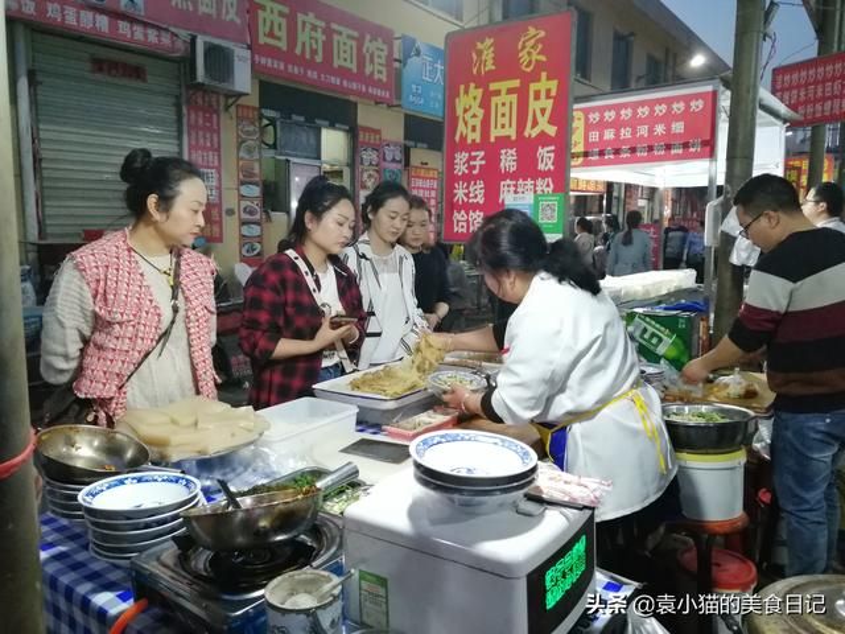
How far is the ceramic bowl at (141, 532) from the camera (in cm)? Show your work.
Edge pixels: (88, 534), (184, 528)
Physical span ≈ 23.8 cm
Apparent span = √((184 - 88)² + (534 - 528)²) = 96 px
Focal length ≈ 640 px
Distance = focal length · physical span / apparent span = 640 · 23.8 / 96 = 158.7 cm
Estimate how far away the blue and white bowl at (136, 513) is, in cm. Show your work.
Edge pixels: (83, 514), (202, 503)
Physical span ≈ 29.4 cm
Apparent span = √((202 - 83)² + (514 - 503)²) = 120 px
Distance = focal length · physical span / apparent span = 640 · 29.4 / 120 = 156.8 cm
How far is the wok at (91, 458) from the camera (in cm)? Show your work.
Edge pixels: (34, 454), (149, 454)
Physical span ≈ 36.1 cm
Apparent span = 149 - 34 = 115 px
Distance = focal length · physical span / apparent span = 640 · 36.1 / 115 = 200.9 cm
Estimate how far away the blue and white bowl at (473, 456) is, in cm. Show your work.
Edge pixels: (410, 455), (538, 464)
Physical span ≈ 29.7 cm
Apparent span = √((538 - 410)² + (464 - 455)²) = 128 px
Distance = focal length · physical span / apparent span = 640 · 29.7 / 128 = 148.5 cm
